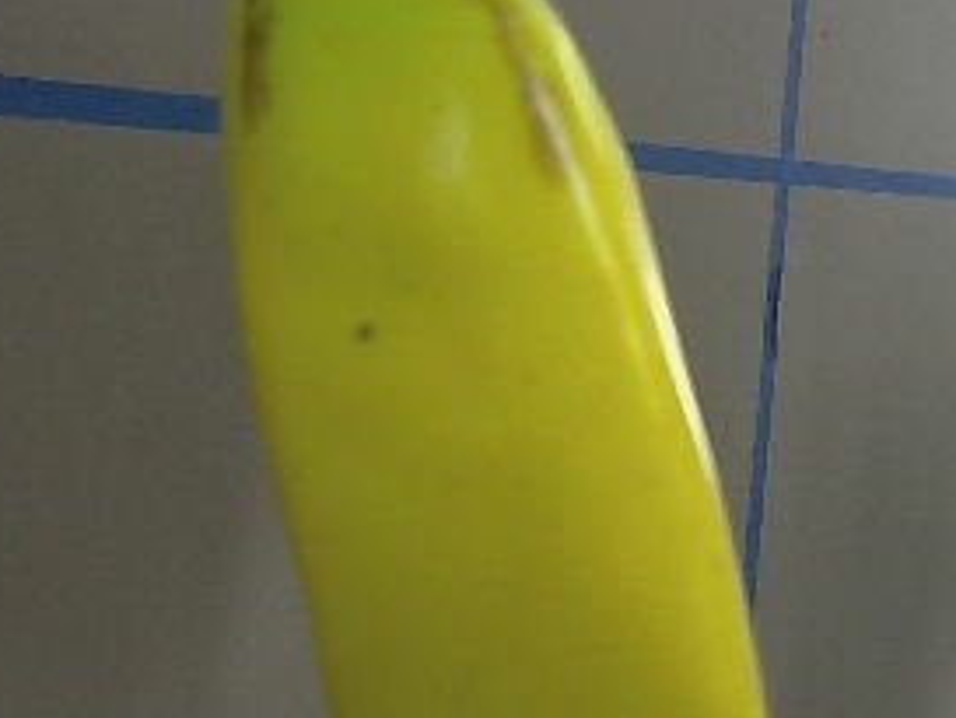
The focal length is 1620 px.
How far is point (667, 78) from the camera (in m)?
0.584
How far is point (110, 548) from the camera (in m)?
0.421
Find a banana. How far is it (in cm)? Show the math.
Pixel: (502, 502)
Opposite edges: (276, 482), (692, 401)
Apparent size = √((692 - 276)² + (482 - 401)²) = 424 px
True size ≈ 3.3 cm
Depth = focal length · true size / apparent size = 1620 · 3.3 / 424 = 12.6 cm
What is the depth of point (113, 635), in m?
0.424
